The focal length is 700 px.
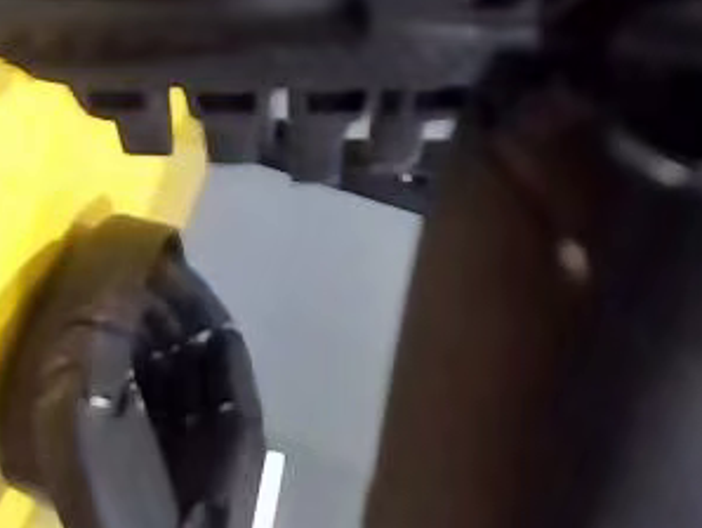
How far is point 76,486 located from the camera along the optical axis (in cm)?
23.7

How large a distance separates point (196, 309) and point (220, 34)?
250 millimetres

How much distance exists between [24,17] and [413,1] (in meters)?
0.031

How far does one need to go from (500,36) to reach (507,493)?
36 mm

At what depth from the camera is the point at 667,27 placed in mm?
53

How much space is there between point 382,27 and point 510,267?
0.021m

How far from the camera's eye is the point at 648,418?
0.049m

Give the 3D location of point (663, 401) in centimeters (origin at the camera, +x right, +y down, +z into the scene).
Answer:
(2.0, 0.9, 4.8)

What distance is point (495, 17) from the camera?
55 millimetres

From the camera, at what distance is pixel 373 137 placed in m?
0.103

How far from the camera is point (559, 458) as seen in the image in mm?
53

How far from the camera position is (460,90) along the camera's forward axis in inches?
2.68

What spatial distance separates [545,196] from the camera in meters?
0.052

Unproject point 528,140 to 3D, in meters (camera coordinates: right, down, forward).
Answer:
(0.013, -0.009, 0.053)

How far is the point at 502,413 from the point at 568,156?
0.065ft

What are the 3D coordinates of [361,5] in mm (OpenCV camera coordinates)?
(1, -20, 53)

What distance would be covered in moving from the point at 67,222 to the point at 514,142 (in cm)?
26.2

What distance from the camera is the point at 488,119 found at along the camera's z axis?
57 mm
